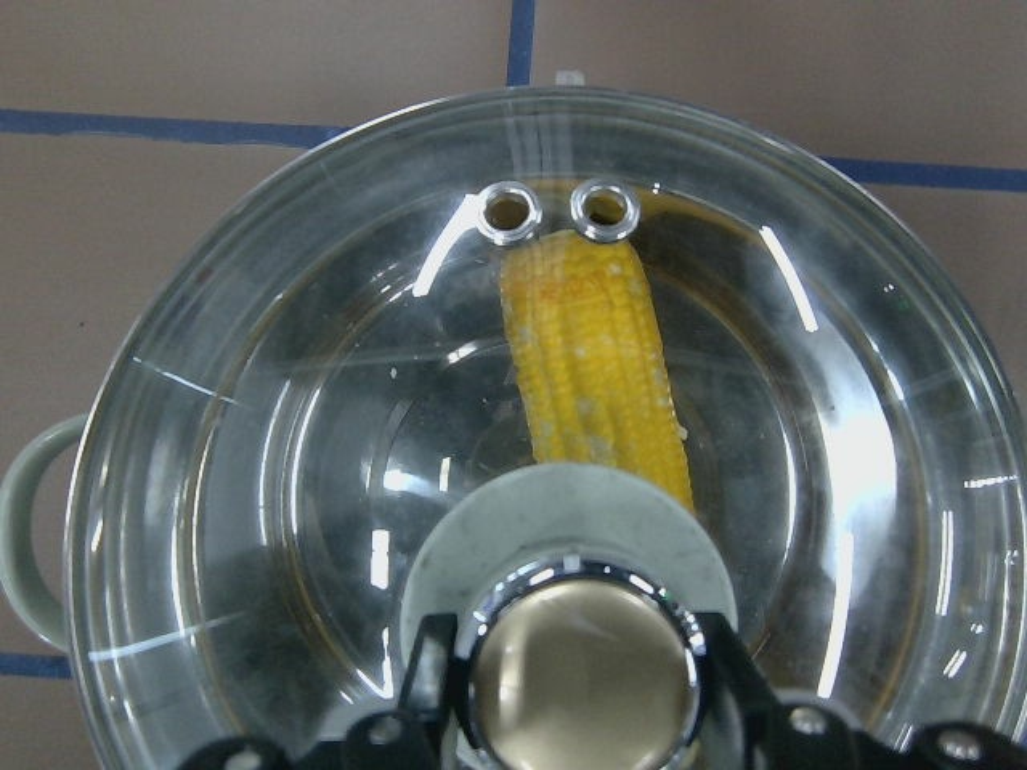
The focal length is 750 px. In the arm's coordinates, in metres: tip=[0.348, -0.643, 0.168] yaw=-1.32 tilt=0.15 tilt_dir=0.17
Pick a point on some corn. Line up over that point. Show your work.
Corn: pixel (580, 316)
Going straight down, the gripper lands at: (571, 653)
Offset right in the picture ≈ 0.009 m
Offset up in the picture ≈ 0.081 m
Picture right, in the arm's axes = (cos(yaw), sin(yaw)) = (cos(-1.32), sin(-1.32)) = (0.248, -0.969)
Picture up, in the arm's axes = (-sin(yaw), cos(yaw)) = (0.969, 0.248)
Move = offset right × picture right + offset up × picture up = 0.009 × (0.248, -0.969) + 0.081 × (0.969, 0.248) = (0.081, 0.011) m
Goal = tip + move = (0.348, -0.643) + (0.081, 0.011) = (0.429, -0.632) m
Distance to move = √(0.081² + 0.011²) = 0.082 m
Lined up before the move (within 0.02 m)? 0.082 ≥ 0.02, so no
